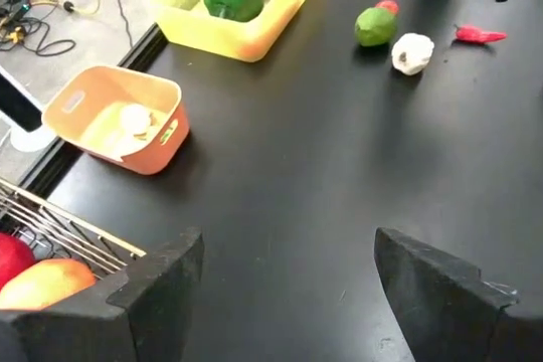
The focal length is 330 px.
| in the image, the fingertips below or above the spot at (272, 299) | above |
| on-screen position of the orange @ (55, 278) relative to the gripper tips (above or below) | below |
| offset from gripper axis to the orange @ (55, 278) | 18 centimetres to the left, 11 centimetres down |
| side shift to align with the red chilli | 25 centimetres to the right |
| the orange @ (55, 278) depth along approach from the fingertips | 13 centimetres |
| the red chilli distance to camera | 40 centimetres |
